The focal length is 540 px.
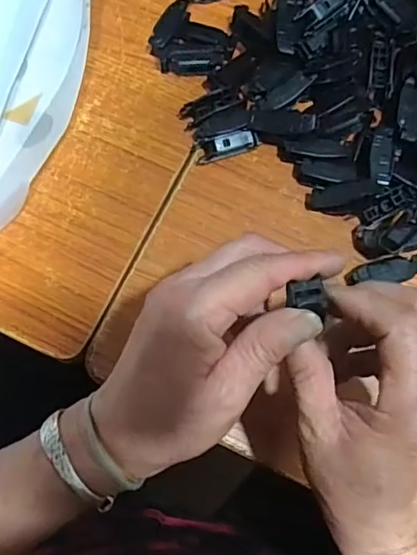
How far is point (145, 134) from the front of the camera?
414 mm

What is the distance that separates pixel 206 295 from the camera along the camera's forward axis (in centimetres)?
24.4

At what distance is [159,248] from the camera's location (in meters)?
0.390

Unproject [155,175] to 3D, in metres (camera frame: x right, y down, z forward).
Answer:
(-0.040, -0.076, 0.405)

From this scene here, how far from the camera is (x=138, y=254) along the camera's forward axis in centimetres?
38.9

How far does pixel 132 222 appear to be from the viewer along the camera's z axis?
39.7 centimetres

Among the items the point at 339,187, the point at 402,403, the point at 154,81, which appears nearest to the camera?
the point at 402,403

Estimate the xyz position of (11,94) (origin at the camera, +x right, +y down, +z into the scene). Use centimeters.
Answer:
(-15.0, -14.0, 41.3)

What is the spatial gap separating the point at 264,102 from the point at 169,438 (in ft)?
0.871

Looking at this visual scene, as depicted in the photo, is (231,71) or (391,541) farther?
(231,71)

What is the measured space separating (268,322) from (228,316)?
0.021m

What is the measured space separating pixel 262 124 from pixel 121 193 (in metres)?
0.115

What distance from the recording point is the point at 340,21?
0.400 m

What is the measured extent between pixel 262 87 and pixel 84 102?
0.451ft

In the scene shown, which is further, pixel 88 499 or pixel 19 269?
pixel 19 269

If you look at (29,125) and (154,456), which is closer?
(154,456)

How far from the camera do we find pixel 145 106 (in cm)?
42.1

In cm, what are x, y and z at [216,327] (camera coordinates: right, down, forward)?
(0.3, 2.2, 24.4)

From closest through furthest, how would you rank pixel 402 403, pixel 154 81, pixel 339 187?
1. pixel 402 403
2. pixel 339 187
3. pixel 154 81

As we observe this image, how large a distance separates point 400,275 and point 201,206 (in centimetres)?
14.9

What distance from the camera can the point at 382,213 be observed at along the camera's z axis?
0.394 m

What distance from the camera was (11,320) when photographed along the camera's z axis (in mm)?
375

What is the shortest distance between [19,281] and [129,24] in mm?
225
